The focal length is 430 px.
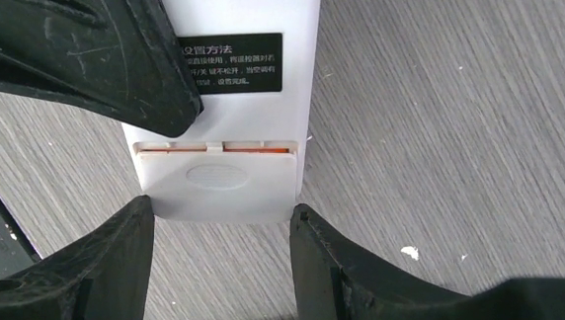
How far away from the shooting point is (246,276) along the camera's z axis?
24.1 cm

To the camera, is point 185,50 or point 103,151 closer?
point 185,50

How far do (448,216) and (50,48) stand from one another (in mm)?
206

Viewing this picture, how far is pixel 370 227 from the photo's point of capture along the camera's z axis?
0.769 feet

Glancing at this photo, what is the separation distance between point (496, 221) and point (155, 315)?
0.642 feet

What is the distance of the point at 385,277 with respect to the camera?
8.3 centimetres

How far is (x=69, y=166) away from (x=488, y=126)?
0.22 metres

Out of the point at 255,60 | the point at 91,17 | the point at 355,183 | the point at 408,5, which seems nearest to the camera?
the point at 91,17

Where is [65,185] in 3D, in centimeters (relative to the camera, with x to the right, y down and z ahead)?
(-12.2, 1.4, 22.8)

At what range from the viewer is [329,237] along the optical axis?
10.7 cm

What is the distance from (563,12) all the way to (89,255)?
22.6cm

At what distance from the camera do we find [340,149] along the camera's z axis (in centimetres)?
22.4

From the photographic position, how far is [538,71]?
216 mm

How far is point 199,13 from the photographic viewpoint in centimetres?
9.5

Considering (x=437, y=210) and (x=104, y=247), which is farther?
(x=437, y=210)

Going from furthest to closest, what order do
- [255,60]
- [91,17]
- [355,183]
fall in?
1. [355,183]
2. [255,60]
3. [91,17]

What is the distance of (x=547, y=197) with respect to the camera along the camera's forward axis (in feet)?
0.76

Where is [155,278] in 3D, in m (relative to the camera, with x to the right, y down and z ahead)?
(-0.074, 0.069, 0.241)

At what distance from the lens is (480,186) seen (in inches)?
9.03

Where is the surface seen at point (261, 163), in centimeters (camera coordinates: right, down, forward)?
(-0.7, 0.1, 13.0)

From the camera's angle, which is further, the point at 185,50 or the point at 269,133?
the point at 269,133

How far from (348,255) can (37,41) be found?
0.08m

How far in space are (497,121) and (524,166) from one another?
2.7 centimetres
